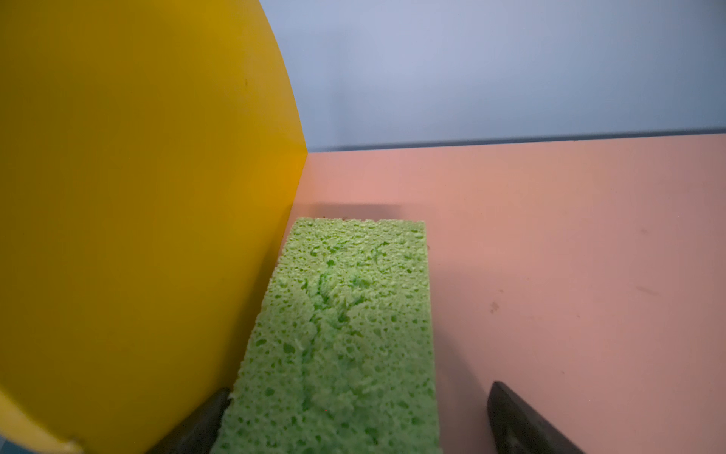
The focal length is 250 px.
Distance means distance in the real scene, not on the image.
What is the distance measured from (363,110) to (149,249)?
10.96 inches

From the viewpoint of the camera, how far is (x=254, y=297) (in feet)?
0.400

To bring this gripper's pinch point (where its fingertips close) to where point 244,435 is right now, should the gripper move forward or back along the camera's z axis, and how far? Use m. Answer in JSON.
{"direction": "back", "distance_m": 0.019}

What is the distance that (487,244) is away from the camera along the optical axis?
14.4 centimetres

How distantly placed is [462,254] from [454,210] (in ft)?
0.107

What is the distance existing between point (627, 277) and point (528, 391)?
0.265 ft

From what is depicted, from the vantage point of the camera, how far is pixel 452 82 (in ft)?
0.864

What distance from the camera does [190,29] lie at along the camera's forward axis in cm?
8.3

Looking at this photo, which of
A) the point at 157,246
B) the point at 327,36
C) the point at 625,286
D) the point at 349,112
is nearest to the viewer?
the point at 157,246

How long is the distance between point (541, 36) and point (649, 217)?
18.2 centimetres

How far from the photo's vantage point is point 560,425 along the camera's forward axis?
9.4cm

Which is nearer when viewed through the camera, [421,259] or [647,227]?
[421,259]

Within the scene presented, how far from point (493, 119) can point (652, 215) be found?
7.16 inches

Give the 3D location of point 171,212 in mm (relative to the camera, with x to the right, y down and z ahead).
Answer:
(-55, -11, 75)

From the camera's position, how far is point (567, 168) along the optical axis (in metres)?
0.177

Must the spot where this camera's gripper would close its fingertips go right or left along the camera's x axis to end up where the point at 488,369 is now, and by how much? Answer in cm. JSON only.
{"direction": "right", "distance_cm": 5.6}

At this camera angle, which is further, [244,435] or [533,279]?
[533,279]

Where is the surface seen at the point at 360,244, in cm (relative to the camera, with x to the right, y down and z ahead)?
(0.1, -0.2, 11.6)

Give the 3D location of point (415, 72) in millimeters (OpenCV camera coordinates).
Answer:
(60, -171, 261)

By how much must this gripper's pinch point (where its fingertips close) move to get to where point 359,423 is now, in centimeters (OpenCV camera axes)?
(0.2, -0.3, -1.9)

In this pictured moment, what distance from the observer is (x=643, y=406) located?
0.313 ft

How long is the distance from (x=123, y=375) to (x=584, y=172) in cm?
25.1

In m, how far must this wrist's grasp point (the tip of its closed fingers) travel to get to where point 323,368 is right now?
0.020

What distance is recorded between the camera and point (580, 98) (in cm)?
26.2

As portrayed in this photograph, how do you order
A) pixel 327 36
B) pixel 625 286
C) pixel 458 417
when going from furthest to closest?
pixel 327 36
pixel 625 286
pixel 458 417

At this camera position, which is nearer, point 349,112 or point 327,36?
point 327,36

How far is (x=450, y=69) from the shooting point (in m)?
0.255
